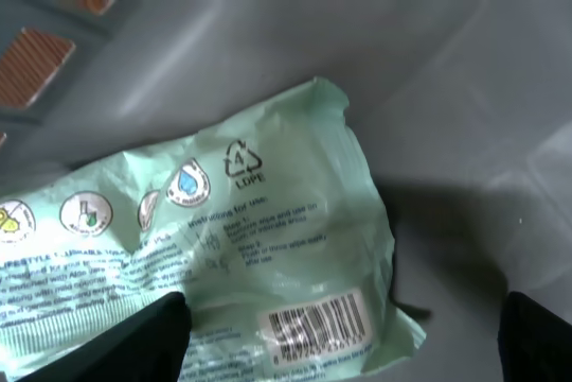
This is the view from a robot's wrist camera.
How far are the tips of the gripper jaws from the green packet? Answer in centimetres.
3.7
Say the depth of the white label located at (x=319, y=328). Answer in centimetres.
8.8
